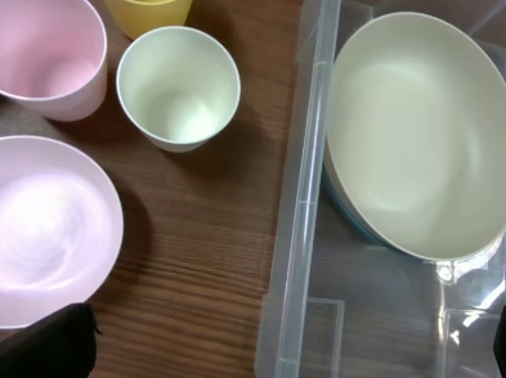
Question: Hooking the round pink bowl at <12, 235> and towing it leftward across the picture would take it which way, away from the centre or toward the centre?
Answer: away from the centre

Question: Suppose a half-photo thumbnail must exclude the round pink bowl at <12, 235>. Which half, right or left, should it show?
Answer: right

